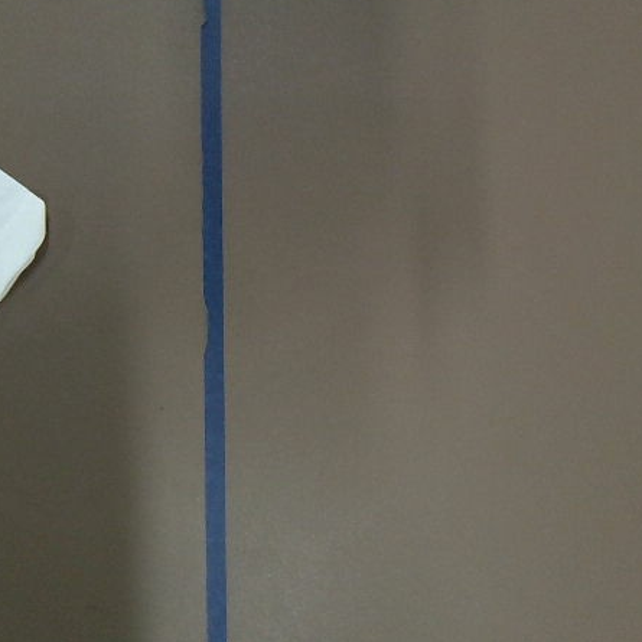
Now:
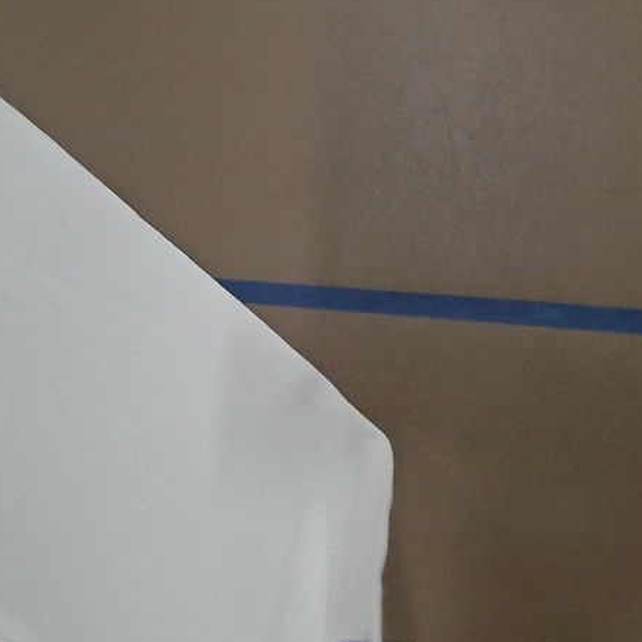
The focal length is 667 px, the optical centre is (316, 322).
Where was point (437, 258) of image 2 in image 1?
out of view
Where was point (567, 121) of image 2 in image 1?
out of view
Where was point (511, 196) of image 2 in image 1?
out of view
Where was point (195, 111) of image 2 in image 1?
out of view
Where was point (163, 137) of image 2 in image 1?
out of view
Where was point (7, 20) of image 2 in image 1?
out of view
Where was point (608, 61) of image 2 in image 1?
out of view
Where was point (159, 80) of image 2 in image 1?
out of view
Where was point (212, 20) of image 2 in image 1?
out of view
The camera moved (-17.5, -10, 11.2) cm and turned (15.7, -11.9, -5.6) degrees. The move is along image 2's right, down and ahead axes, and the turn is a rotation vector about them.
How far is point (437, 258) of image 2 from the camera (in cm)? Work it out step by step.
In image 1: out of view, so can't triangulate
Depth: about 27.9 cm
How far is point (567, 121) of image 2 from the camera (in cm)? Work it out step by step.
In image 1: out of view, so can't triangulate
Depth: about 28.5 cm
